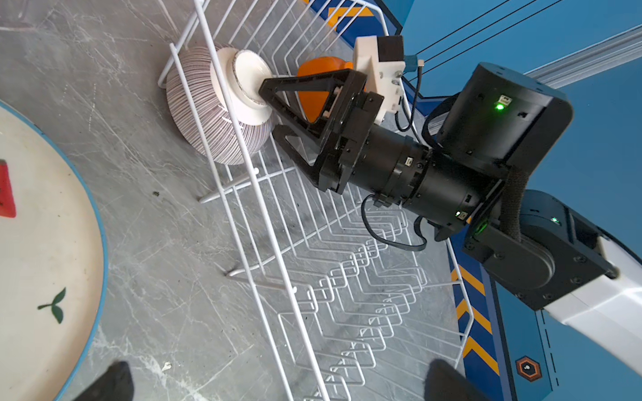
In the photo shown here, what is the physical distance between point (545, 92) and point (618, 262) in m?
0.128

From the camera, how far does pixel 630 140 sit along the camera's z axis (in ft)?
2.307

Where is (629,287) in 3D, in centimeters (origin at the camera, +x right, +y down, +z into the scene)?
(20.5, 5.5, 23.3)

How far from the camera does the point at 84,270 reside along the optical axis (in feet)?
0.568

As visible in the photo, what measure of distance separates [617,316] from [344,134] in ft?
0.742

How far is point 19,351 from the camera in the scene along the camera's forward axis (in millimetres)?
144

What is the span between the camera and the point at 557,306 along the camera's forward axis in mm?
253

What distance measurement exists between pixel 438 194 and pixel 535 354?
2.158 feet

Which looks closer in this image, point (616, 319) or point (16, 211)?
point (16, 211)

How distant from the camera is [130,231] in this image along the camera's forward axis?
231 millimetres

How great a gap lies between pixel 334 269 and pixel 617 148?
0.680 metres

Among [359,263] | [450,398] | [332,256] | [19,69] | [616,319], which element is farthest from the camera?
[359,263]

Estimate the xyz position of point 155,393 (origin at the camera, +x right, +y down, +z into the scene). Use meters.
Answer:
(-0.133, 0.144, 0.223)

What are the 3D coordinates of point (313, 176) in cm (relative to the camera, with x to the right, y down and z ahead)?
(-1.2, -2.5, 34.0)

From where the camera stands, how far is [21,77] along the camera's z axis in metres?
0.194

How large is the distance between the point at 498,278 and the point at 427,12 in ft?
1.786

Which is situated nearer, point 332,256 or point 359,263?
point 332,256

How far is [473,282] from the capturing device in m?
0.823

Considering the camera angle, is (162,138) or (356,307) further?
(356,307)

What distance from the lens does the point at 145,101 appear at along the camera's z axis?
264 mm

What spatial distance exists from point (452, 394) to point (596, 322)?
0.759ft

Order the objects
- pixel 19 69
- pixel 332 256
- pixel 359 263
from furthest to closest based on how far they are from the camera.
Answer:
pixel 359 263
pixel 332 256
pixel 19 69

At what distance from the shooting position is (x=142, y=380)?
0.217m
